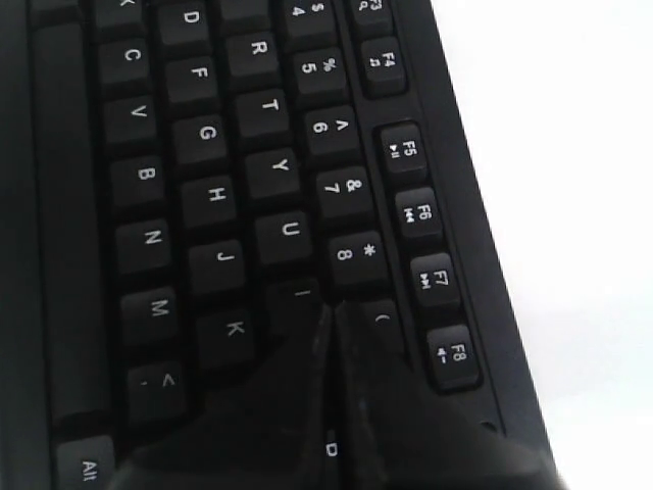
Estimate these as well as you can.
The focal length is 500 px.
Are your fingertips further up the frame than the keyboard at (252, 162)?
no
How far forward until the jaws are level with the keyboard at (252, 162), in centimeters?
4.0
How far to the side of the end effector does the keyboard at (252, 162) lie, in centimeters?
2.2 to the left
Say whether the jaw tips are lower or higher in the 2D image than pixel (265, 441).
higher
